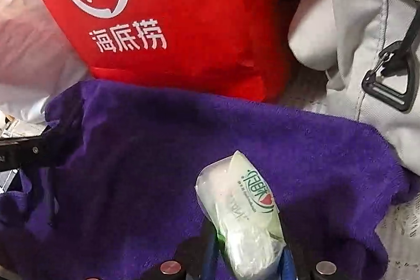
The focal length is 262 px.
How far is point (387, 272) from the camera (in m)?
0.137
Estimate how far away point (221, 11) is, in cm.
14.4
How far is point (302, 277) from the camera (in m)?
0.074
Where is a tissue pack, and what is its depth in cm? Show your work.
Pixel: (243, 211)
Edge pixels: (219, 241), (279, 212)
Apparent size = sqrt((279 - 219)^2 + (241 - 212)^2) = 67 px
Physical size ≈ 2.6 cm
Depth = focal length * physical size / apparent size = 262 * 2.6 / 67 = 10.2 cm
